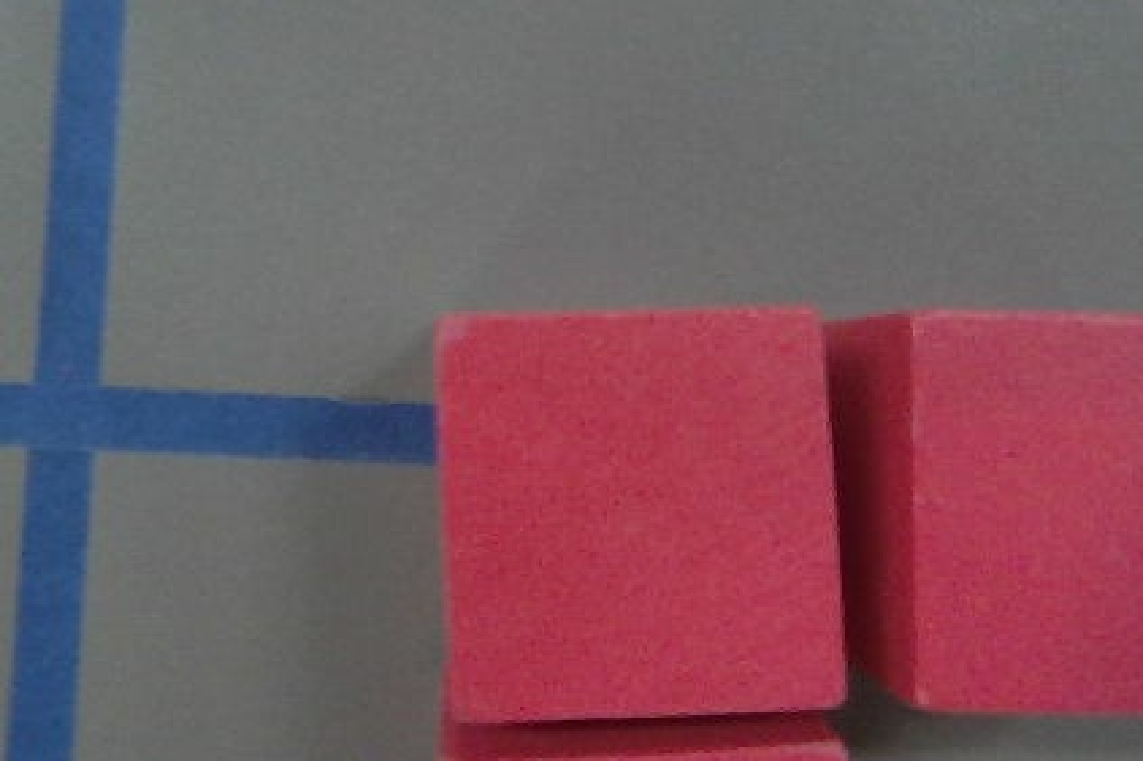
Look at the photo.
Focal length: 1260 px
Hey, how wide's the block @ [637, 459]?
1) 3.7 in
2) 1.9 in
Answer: 2) 1.9 in
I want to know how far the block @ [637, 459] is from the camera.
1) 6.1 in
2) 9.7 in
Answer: 1) 6.1 in
